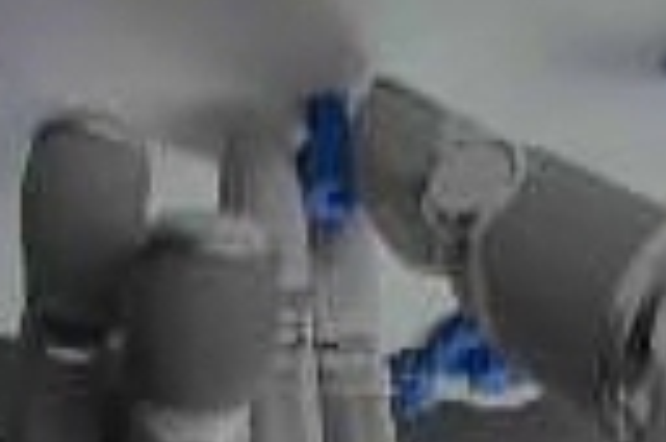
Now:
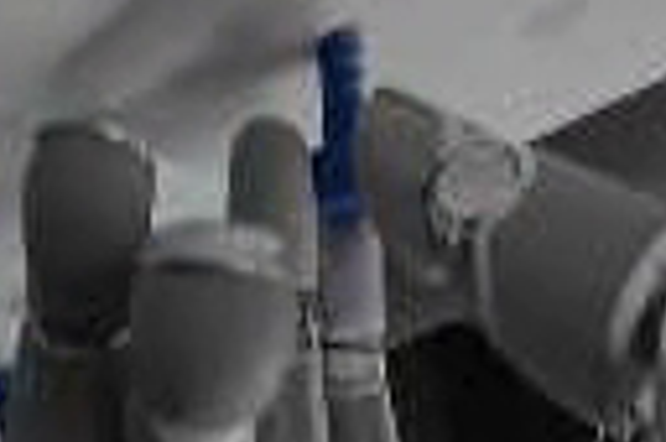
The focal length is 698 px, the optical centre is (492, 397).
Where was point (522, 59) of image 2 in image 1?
out of view
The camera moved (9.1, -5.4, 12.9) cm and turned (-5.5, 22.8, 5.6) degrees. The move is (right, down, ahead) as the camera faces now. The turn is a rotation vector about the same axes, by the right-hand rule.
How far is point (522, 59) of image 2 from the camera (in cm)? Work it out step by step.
Same point in image 1: out of view, so can't triangulate
Depth ≈ 16.8 cm
